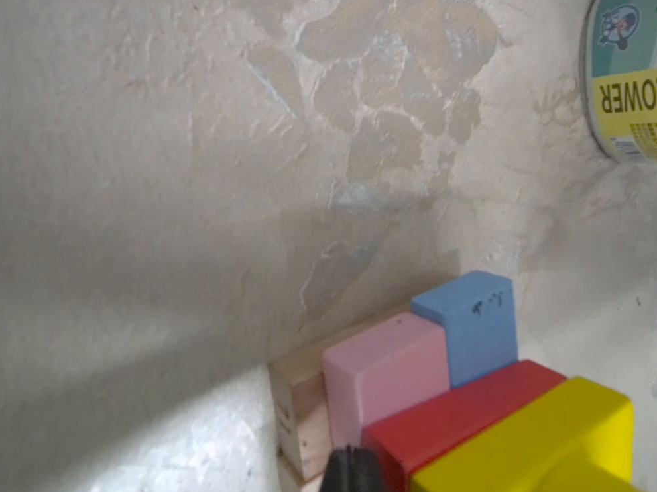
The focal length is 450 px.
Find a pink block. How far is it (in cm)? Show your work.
Position in the image: (385, 371)
Endpoints: (327, 405), (446, 346)
Size in the image = sqrt((446 - 327)**2 + (405 - 346)**2) = 133 px
Actual size ~ 3.3 cm
Depth = focal length * actual size / size in the image = 450 * 3.3 / 133 = 11.2 cm
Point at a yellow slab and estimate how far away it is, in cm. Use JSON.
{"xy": [473, 489], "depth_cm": 8.4}
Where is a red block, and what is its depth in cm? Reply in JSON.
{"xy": [429, 429], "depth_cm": 10.0}
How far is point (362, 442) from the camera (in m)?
0.101
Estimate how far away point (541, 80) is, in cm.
18.2
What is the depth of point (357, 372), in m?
0.101
